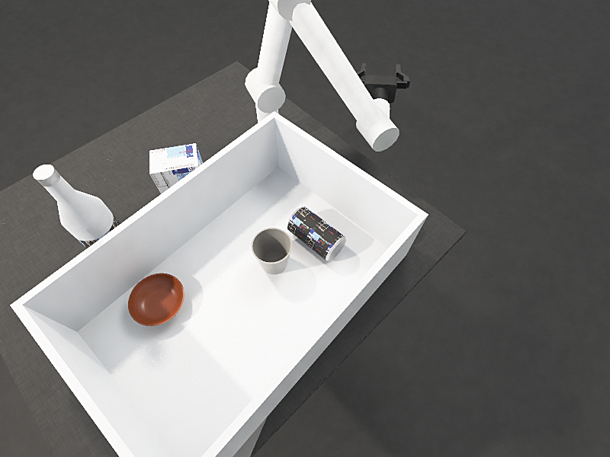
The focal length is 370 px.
the bowl at x=155, y=299 vs the spot at x=515, y=91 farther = spot at x=515, y=91
the cup at x=272, y=249 distance from viewpoint (millimetres) = 819
far object the spot at x=357, y=135 vs the spot at x=117, y=285 = spot at x=357, y=135
the spot at x=335, y=126 vs the can at x=316, y=233 depth delta (millimetres) = 1305
sensor-to-spot at x=310, y=129 distance (millimetres) = 1023
